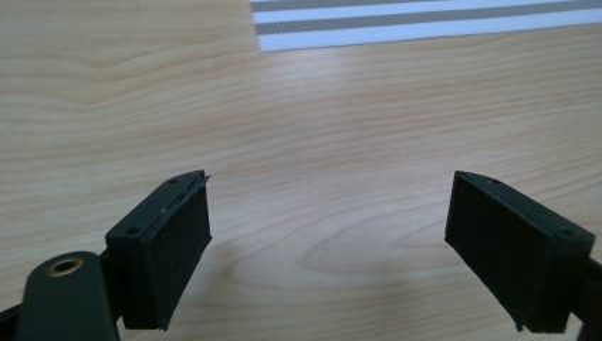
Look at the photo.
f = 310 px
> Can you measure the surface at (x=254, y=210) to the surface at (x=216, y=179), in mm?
22 millimetres
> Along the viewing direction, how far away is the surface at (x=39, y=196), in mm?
122 millimetres
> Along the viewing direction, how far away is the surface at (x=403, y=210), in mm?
131 millimetres
